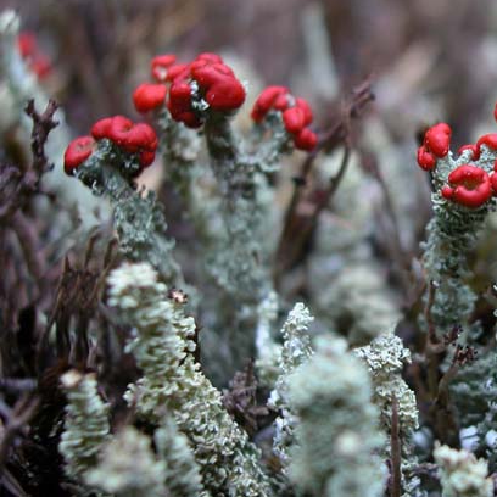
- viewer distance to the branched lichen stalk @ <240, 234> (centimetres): 8.4
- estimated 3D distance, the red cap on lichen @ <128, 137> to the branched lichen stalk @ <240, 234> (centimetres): 1.5
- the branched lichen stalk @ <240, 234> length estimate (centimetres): 2.0
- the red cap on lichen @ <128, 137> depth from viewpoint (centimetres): 7.2
